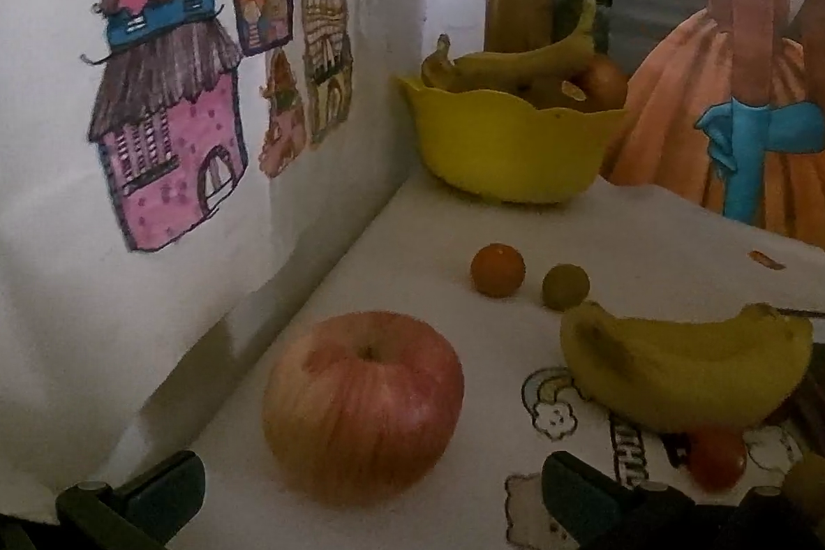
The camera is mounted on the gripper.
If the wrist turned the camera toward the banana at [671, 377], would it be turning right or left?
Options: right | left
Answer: right
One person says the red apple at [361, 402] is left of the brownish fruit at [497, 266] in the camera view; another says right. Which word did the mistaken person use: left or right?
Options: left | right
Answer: right
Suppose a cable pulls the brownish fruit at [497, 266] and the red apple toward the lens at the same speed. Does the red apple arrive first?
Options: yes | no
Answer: yes
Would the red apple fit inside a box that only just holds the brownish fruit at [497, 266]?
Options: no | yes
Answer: no
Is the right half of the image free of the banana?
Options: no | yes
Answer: no
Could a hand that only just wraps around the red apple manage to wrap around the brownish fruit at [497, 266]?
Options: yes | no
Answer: yes
